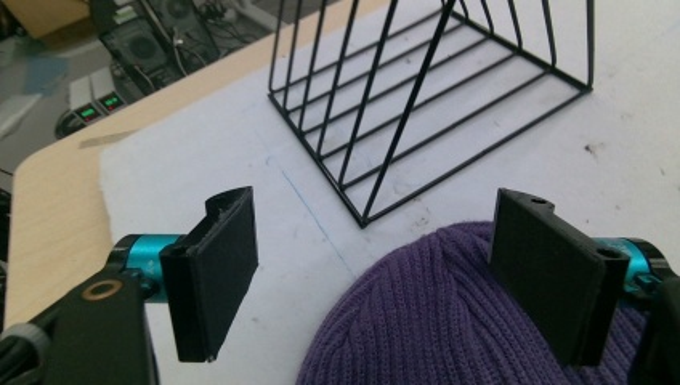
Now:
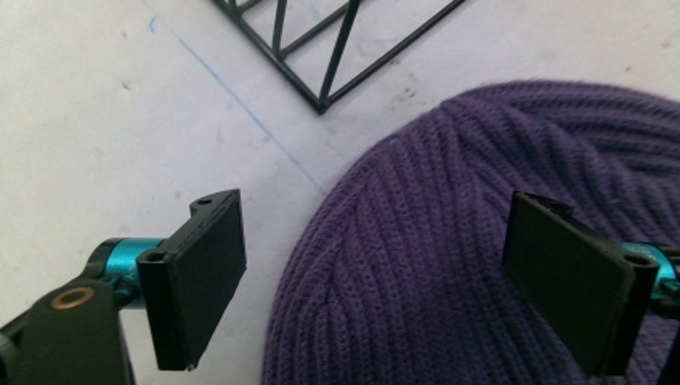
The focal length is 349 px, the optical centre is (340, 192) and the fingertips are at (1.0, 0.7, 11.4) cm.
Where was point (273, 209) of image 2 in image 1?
[321, 287]
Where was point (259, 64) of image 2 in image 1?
[328, 192]
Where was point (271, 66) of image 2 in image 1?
[336, 194]
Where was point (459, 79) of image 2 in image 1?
[461, 215]
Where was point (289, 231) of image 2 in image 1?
[328, 303]
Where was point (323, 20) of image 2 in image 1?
[373, 168]
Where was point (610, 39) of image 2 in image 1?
[574, 198]
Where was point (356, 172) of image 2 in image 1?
[376, 267]
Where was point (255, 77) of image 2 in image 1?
[324, 200]
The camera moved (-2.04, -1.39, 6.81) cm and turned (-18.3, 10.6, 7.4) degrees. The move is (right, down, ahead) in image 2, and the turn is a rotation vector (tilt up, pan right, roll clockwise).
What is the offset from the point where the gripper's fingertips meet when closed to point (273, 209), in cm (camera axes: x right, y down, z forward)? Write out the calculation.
Match in image 1: (321, 287)
Lens distortion: small
Corrected for the turn = (321, 287) rotated by (18.3, -10.6, -7.4) degrees = (262, 180)
Disparity in y = 180 - 209 = -29 px
Pixels from centre = 180 - 192 = -12 px
Depth = (focal length * move down - pixels from centre * move ahead) / disparity = (349 * (-1.39) - (-12) * 6.81) / (-29) = (-485.11 - (-81.72)) / (-29) = -403.39 / (-29) = 13.9 cm
Right of the camera = (x - centre x) * depth / focal length = (273 - 340) * 13.9 / 349 = -2.7 cm
Down from the camera = (y - centre y) * depth / focal length = (209 - 192) * 13.9 / 349 = 0.7 cm
From the fingertips = (right, down, depth) - fingertips = (-2.7, 0.7, 13.9) - (1.0, 0.7, 11.4) = (-3.7, 0.0, 2.5) cm
Between the fingers? no
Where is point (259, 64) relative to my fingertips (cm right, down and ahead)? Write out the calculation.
Match in image 1: (328, 192)
Lens distortion: small
Corrected for the turn = (328, 192) rotated by (18.3, -10.6, -7.4) degrees = (252, 81)
Disparity in y = 81 - 64 = 17 px
Pixels from centre = 81 - 192 = -111 px
Depth = (focal length * move down - pixels from centre * move ahead) / disparity = (349 * (-1.39) - (-111) * 6.81) / 17 = (-485.11 - (-755.91)) / 17 = 270.8 / 17 = 15.9 cm
Right of the camera = (x - centre x) * depth / focal length = (259 - 340) * 15.9 / 349 = -3.7 cm
Down from the camera = (y - centre y) * depth / focal length = (64 - 192) * 15.9 / 349 = -5.8 cm
From the fingertips = (right, down, depth) - fingertips = (-3.7, -5.8, 15.9) - (1.0, 0.7, 11.4) = (-4.7, -6.5, 4.5) cm
Between the fingers? no
